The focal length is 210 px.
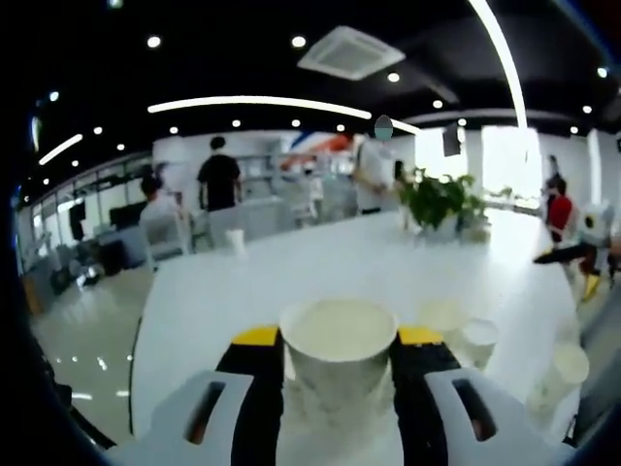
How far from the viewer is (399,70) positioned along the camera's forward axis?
2.318 m

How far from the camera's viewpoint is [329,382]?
3.25 inches

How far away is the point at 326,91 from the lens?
3.255m

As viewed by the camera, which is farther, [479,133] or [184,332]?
[479,133]

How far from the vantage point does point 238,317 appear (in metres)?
0.375

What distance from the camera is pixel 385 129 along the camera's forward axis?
1439 millimetres

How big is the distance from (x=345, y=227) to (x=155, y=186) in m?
2.556

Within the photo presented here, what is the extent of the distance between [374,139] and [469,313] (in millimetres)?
1519

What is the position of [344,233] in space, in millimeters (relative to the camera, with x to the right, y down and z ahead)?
(70, -23, 970)

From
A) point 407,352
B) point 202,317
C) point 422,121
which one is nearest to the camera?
point 407,352

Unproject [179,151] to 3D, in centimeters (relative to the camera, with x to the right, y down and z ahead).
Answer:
(-323.3, -185.9, 328.7)

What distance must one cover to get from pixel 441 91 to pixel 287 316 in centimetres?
448.8

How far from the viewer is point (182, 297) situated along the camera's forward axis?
1.436ft

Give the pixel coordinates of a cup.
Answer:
(339,351)

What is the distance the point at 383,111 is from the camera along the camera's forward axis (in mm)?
4268

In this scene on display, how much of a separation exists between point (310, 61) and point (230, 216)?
83.08 inches

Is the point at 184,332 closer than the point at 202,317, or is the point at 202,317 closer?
the point at 184,332

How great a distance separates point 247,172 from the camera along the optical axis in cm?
438.7
